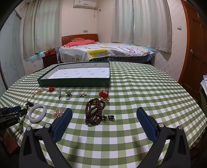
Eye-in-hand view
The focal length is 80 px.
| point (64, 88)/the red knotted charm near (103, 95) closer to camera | The red knotted charm near (103, 95). |
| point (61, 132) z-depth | 7 centimetres. |
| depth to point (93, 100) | 20 centimetres. |
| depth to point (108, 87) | 27 centimetres. |
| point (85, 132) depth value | 14 centimetres. |
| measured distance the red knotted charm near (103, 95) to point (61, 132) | 16 centimetres. |
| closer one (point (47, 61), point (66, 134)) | Point (66, 134). |
